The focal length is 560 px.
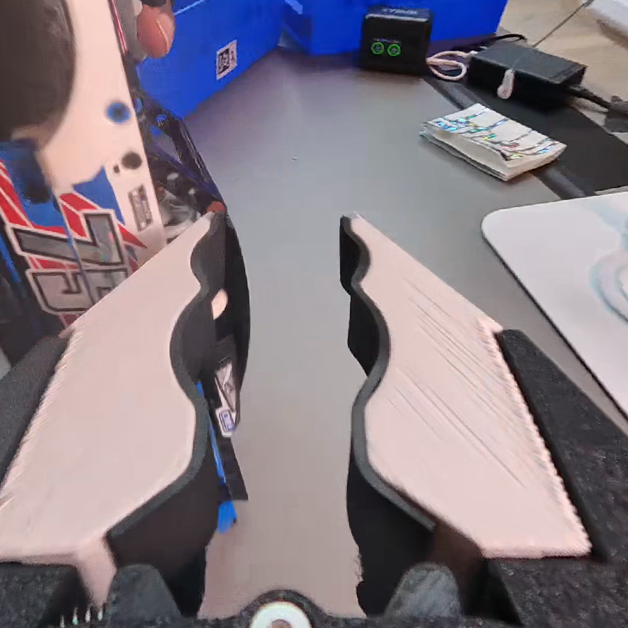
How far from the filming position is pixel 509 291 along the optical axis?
38.2 cm

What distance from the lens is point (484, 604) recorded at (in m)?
0.07

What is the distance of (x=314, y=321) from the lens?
1.165ft

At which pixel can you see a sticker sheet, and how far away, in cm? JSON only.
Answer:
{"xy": [494, 141], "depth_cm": 50.0}

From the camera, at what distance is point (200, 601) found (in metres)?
0.24

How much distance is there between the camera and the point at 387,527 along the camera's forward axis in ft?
0.24

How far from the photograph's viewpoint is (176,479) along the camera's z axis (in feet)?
0.23

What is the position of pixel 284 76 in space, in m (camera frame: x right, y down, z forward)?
(-0.036, -0.269, 0.607)

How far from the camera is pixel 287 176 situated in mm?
466

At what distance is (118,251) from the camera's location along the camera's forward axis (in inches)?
5.37

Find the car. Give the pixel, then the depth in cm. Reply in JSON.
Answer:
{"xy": [52, 69], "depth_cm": 10.6}
